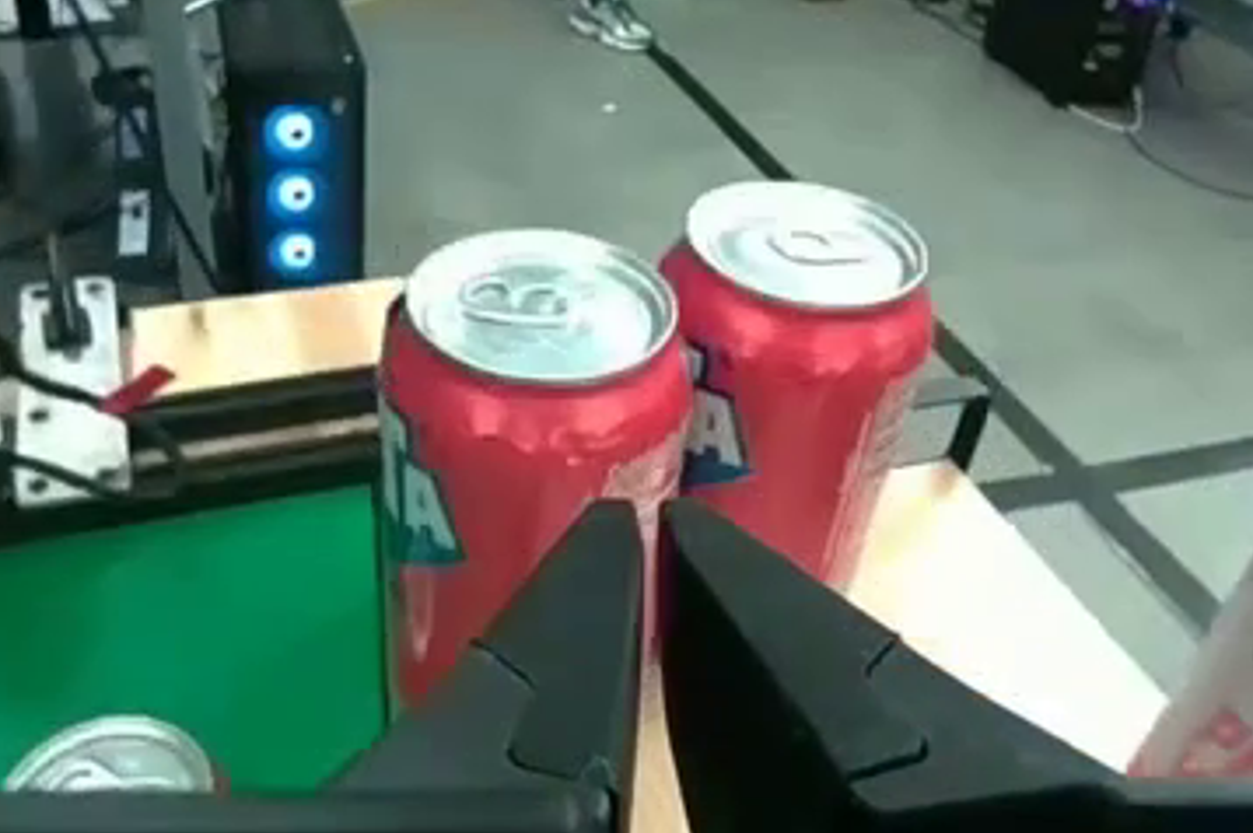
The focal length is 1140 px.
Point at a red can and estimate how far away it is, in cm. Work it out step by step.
Location: (533, 351)
Edges: (384, 470), (682, 464)
Size in pixels = √((682 − 384)² + (470 − 464)²) = 298 px
Real size ≈ 6.0 cm
Depth = focal length × real size ÷ size in pixels = 1140 × 6.0 ÷ 298 = 23.0 cm
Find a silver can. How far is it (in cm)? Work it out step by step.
Location: (120, 754)
Edges: (33, 752), (201, 752)
Size in pixels = 201 − 33 = 168 px
Real size ≈ 4.4 cm
Depth = focal length × real size ÷ size in pixels = 1140 × 4.4 ÷ 168 = 29.9 cm
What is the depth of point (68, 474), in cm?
52.3
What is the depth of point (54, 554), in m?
0.521
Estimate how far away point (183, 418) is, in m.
0.578
